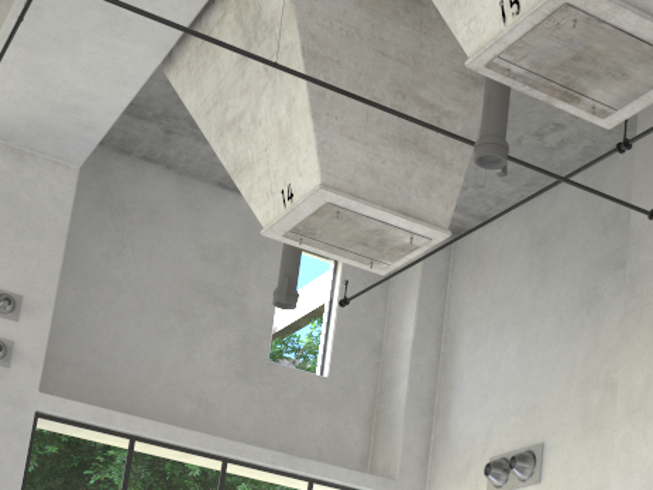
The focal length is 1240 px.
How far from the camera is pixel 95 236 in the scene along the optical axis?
1536 centimetres

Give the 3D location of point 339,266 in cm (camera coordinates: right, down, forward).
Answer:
(17, 30, 1695)

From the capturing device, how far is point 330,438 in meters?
16.0

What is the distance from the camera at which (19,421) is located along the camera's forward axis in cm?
1339

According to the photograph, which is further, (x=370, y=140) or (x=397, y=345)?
(x=397, y=345)

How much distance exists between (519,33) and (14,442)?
7.82 metres

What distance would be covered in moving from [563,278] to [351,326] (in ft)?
11.4

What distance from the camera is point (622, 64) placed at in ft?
26.2

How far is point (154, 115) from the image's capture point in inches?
588

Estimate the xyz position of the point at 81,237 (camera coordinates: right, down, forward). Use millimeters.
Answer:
(-2939, -58, 15275)

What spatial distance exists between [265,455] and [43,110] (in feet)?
14.9

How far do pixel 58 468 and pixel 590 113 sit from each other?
25716 millimetres

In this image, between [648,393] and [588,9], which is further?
[648,393]

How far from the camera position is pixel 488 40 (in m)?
8.10

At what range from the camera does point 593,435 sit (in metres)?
12.7

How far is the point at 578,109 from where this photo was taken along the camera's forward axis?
8540 millimetres

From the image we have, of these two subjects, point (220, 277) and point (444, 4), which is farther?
point (220, 277)

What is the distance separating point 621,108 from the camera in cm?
844

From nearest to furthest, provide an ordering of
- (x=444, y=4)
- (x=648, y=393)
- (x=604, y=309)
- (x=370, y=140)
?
(x=444, y=4)
(x=370, y=140)
(x=648, y=393)
(x=604, y=309)

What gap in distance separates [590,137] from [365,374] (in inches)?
176

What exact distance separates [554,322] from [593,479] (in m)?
2.18

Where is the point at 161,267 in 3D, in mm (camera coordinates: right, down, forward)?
(-2036, 296, 15631)

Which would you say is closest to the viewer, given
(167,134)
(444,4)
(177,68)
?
(444,4)
